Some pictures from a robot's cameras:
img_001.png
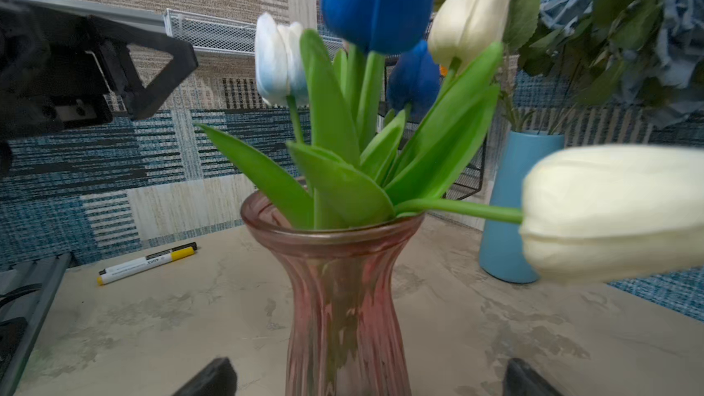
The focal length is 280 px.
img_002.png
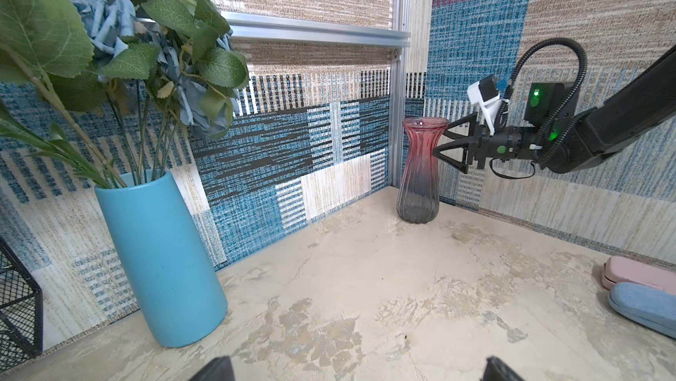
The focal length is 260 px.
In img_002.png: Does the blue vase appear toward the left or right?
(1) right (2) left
(2) left

